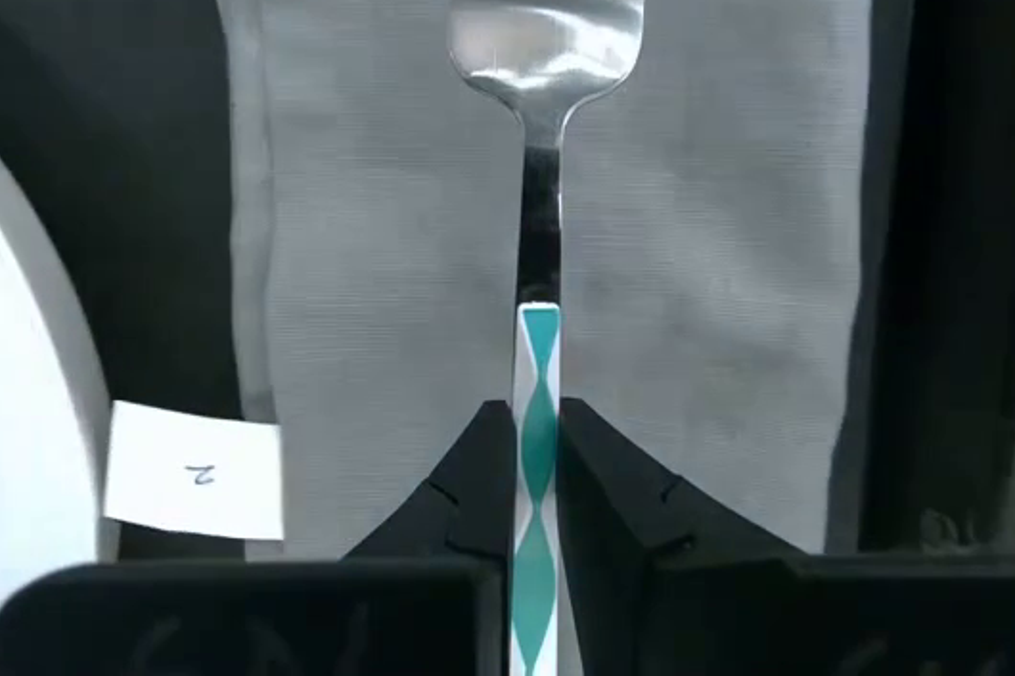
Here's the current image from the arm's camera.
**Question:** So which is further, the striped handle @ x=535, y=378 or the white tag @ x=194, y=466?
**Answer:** The white tag.

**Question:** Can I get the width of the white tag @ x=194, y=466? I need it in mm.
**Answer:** About 25 millimeters.

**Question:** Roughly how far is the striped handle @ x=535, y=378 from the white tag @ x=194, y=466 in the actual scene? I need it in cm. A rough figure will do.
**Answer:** About 8 centimeters.

